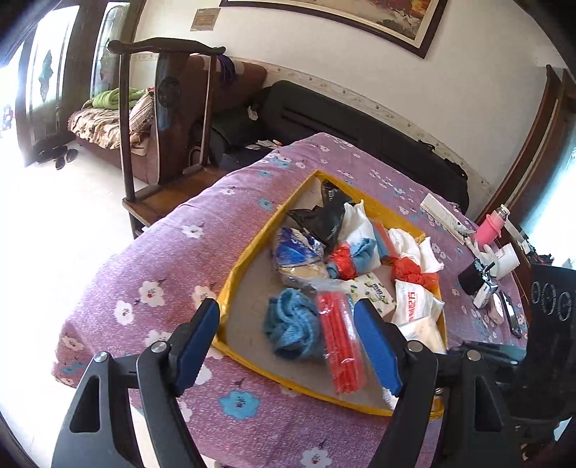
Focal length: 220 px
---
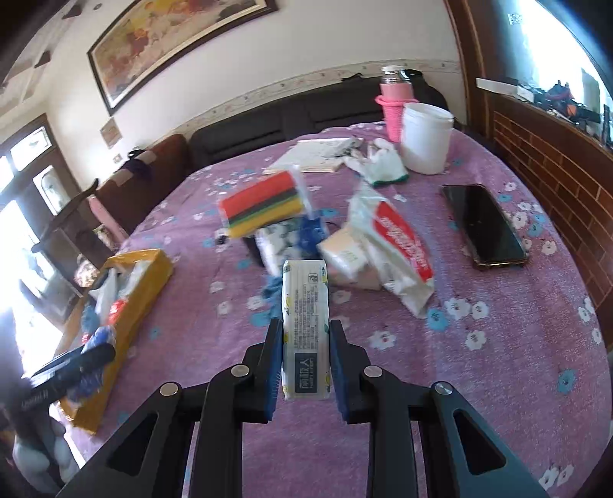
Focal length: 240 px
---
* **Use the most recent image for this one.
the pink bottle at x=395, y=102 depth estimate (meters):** 0.374
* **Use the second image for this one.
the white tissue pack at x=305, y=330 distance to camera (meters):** 0.106
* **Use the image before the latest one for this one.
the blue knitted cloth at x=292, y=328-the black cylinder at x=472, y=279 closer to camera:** blue knitted cloth
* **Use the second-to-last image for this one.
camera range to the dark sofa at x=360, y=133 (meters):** 1.411
